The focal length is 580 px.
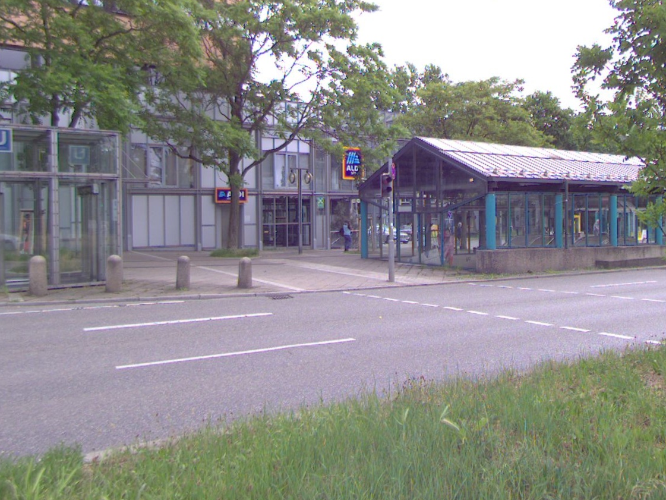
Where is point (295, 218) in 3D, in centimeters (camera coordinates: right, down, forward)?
(-173, -144, 2782)

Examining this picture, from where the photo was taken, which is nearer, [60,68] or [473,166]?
[60,68]

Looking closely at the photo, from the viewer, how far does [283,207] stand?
3262 cm

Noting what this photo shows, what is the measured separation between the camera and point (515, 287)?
13.6m

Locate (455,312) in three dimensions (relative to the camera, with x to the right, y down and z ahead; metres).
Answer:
(2.08, 1.02, 9.84)

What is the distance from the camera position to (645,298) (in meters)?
11.1

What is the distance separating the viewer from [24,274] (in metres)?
12.8

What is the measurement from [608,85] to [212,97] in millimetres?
22191

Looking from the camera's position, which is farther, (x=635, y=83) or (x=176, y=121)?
(x=176, y=121)

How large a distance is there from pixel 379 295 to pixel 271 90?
44.9 feet

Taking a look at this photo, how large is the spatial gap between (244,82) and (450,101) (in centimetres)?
1147

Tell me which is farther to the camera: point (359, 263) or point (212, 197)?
point (212, 197)

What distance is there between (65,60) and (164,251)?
10384 mm

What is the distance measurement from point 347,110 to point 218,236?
9823 mm

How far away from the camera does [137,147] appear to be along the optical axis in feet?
93.9

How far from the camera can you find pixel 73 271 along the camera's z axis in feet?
53.7

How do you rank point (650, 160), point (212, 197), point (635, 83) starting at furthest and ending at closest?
1. point (212, 197)
2. point (650, 160)
3. point (635, 83)

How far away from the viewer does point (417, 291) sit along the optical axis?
43.4 feet

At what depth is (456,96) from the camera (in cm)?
3380

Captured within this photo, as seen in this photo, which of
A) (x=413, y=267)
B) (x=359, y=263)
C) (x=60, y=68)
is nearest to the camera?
(x=60, y=68)

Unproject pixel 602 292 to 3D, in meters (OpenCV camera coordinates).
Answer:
(5.79, 0.88, 12.24)

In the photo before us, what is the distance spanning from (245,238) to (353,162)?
7972 millimetres

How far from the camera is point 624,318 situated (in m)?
8.72
